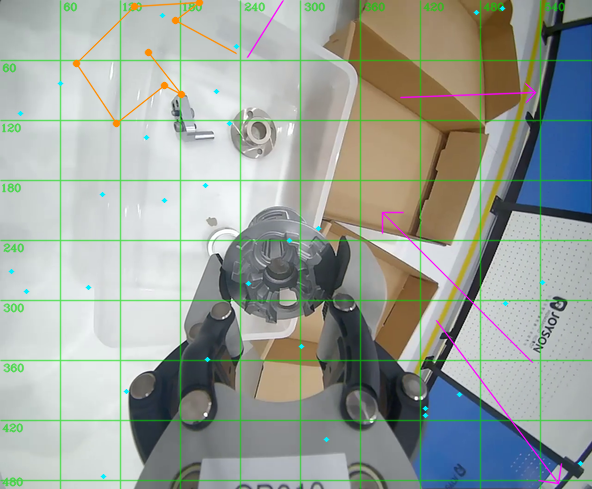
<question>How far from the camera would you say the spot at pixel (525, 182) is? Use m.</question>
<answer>1.560 metres.</answer>
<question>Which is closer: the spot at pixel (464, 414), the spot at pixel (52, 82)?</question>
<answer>The spot at pixel (52, 82).</answer>
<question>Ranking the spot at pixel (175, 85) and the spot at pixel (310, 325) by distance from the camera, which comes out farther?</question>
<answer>The spot at pixel (310, 325).</answer>
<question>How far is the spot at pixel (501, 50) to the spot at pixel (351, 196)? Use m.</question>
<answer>0.384 metres.</answer>
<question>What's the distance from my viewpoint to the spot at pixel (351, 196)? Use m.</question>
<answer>0.362 metres.</answer>
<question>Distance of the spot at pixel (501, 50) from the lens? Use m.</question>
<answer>0.342 metres.</answer>
